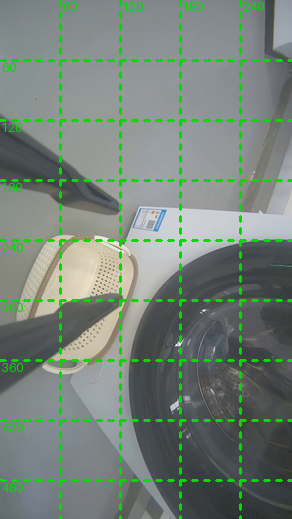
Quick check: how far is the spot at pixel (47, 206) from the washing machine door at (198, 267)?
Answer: 342mm
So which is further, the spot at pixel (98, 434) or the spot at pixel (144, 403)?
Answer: the spot at pixel (98, 434)
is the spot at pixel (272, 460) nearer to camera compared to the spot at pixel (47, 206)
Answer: yep
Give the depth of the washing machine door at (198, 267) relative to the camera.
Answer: 369mm
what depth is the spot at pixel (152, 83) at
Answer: 527mm
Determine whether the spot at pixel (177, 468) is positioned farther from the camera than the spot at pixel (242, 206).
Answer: nope
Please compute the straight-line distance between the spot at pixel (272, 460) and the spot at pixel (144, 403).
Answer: 203mm
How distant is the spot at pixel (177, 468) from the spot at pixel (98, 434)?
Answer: 602mm
